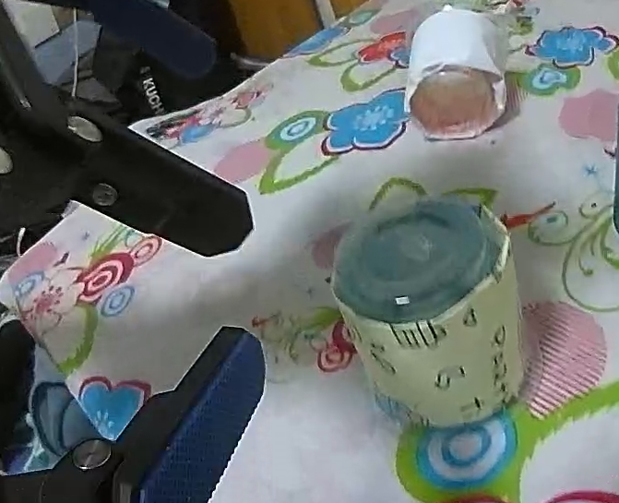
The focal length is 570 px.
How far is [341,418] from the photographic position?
0.791ft

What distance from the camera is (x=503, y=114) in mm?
371

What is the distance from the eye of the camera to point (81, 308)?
38.2cm

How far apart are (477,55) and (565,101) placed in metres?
0.079

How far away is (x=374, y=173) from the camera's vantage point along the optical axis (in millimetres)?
373

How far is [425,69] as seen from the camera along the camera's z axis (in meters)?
0.335

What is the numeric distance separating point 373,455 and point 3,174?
179 mm

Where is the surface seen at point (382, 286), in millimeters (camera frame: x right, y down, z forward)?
(24, 12, 187)

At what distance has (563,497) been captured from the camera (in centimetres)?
17.4

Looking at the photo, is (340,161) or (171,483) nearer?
(171,483)

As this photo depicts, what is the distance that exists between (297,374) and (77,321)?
18.7cm

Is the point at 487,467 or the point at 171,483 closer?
the point at 171,483

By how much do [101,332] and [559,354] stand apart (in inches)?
10.86

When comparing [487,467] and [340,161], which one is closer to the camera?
[487,467]

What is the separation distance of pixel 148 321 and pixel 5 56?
25.7 centimetres

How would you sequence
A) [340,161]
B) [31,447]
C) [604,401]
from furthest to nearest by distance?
[31,447] > [340,161] > [604,401]

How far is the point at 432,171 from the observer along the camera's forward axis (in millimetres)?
351

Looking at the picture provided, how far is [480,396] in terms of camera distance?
196mm

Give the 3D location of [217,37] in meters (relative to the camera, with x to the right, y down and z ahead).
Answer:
(-0.214, -0.439, 1.142)

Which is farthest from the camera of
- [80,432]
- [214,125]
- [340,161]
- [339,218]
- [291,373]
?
[80,432]

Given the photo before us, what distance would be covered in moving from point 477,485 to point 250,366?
0.121m

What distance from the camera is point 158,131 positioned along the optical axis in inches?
30.28

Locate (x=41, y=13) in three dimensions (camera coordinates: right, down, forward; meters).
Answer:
(-0.765, -0.584, 1.318)
